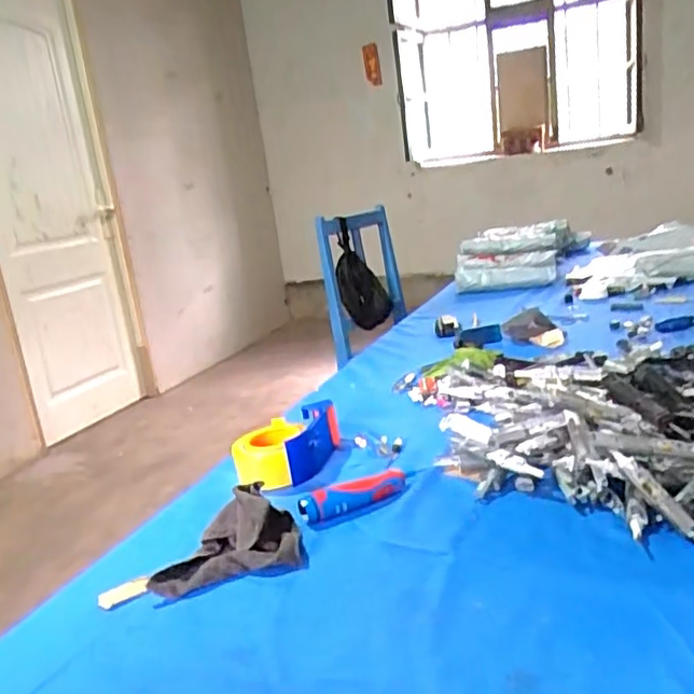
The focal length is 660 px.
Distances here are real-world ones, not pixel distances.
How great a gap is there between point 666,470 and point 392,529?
11.18 inches

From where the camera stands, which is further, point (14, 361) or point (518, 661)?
point (14, 361)

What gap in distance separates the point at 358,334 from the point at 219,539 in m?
1.513

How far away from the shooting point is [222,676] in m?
0.519

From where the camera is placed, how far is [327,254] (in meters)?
2.195

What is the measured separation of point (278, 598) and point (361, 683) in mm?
136

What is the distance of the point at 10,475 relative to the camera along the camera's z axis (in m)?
2.454

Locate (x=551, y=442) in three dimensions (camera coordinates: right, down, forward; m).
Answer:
(0.230, 0.107, 0.740)

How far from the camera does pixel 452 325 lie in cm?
137.1

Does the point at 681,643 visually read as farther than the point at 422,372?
No

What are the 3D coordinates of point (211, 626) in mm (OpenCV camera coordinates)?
(-118, 245, 576)

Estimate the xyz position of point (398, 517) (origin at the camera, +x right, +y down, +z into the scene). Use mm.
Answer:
(55, 183, 704)

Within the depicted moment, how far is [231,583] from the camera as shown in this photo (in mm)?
623

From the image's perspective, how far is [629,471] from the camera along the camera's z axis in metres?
0.631

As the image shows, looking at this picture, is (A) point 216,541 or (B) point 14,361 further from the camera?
(B) point 14,361

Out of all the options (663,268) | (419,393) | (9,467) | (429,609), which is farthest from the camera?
(9,467)

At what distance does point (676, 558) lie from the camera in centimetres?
57.4

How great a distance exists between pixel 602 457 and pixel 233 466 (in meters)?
0.438

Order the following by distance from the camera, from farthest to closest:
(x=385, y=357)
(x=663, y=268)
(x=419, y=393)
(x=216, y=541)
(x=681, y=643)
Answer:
(x=663, y=268), (x=385, y=357), (x=419, y=393), (x=216, y=541), (x=681, y=643)

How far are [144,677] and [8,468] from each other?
2.298 m

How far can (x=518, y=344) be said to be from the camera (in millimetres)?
1243

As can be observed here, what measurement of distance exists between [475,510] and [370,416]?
336 millimetres

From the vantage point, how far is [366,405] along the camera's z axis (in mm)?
1072
